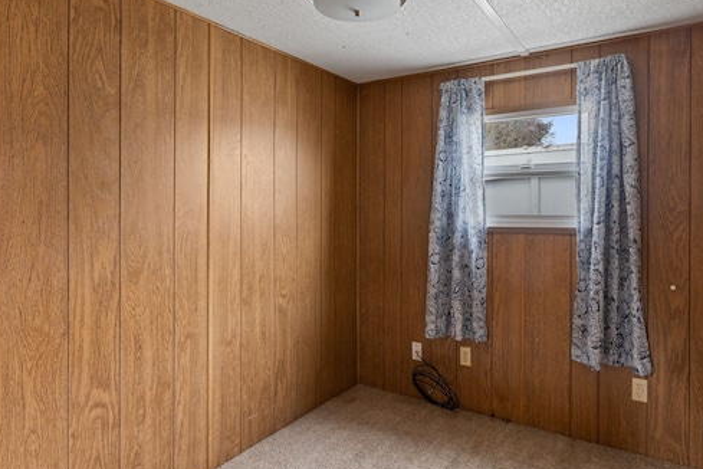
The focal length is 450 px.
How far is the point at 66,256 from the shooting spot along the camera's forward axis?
1.77 meters

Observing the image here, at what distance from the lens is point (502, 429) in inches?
101

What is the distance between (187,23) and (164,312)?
4.36 ft

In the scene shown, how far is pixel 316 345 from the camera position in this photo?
2.96m

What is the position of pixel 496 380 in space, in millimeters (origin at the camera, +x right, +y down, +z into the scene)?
(894, 892, 2704)

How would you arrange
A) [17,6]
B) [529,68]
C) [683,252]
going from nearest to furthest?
[17,6] → [683,252] → [529,68]

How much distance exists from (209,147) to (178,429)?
133 cm

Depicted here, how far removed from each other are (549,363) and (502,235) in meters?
0.78

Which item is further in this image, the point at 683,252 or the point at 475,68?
the point at 475,68

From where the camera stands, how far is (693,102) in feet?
6.67

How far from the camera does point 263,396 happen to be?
260cm

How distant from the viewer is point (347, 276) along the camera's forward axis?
3203 millimetres

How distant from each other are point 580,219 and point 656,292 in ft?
1.69

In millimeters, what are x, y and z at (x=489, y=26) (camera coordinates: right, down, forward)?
(684, -1026, 2127)

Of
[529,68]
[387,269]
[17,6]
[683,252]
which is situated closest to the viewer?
[17,6]

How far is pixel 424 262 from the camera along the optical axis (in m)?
2.95

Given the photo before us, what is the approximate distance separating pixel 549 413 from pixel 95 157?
8.54 feet

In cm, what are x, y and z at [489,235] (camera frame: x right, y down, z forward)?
(86, 0, 270)

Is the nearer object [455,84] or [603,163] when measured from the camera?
[603,163]

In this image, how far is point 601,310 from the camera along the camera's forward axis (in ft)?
7.28

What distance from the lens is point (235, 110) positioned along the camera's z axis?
7.80ft

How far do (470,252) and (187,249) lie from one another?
62.2 inches
